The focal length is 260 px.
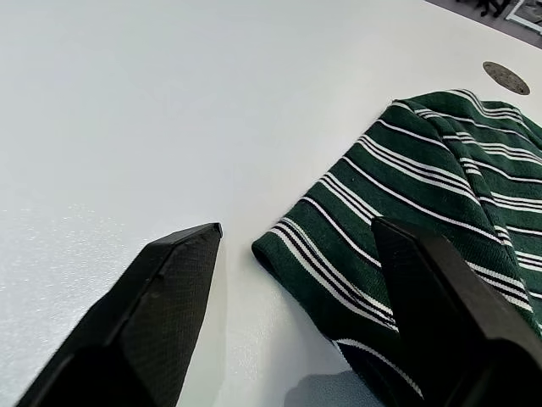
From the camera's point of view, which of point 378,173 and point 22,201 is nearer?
point 22,201

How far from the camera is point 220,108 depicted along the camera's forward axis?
0.526 ft

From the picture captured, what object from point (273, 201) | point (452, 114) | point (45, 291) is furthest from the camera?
point (452, 114)

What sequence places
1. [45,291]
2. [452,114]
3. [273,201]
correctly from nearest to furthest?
[45,291], [273,201], [452,114]

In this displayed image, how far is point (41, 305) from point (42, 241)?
0.027m

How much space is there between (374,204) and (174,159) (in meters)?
0.108

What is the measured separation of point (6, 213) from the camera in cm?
10.8

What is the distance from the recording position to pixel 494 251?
0.119 metres

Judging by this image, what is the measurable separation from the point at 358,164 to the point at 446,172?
4.9cm

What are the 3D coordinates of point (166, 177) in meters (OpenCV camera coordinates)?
(-0.058, -0.020, 0.130)

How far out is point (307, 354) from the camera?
0.106 metres

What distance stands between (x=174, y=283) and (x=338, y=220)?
0.080 m

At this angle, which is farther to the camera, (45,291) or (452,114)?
(452,114)

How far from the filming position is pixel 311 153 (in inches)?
6.33

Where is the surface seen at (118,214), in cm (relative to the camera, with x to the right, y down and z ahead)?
(-7.4, -0.1, 11.6)

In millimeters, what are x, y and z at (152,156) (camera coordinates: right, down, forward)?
(-67, -32, 134)

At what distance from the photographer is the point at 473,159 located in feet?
0.547

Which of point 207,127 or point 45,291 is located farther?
point 207,127

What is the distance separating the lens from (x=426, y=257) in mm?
65

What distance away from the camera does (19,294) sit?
0.315ft

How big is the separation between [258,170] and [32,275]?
0.355 ft

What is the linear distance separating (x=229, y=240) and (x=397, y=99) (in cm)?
16.0

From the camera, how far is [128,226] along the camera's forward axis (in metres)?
0.115
